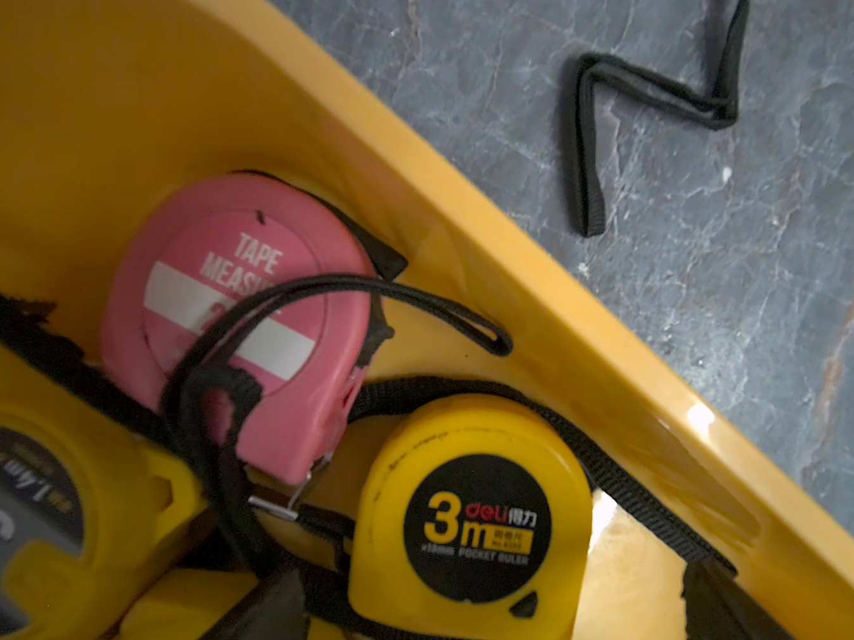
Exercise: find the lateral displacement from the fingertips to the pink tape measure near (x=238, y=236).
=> 56 millimetres to the left
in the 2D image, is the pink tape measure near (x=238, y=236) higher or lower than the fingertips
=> higher
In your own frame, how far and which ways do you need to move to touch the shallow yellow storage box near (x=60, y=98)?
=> 73 millimetres to the left, 91 millimetres up, 20 millimetres forward
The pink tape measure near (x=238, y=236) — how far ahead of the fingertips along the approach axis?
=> 33 millimetres
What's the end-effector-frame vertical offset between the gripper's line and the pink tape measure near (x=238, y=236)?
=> 66 millimetres up
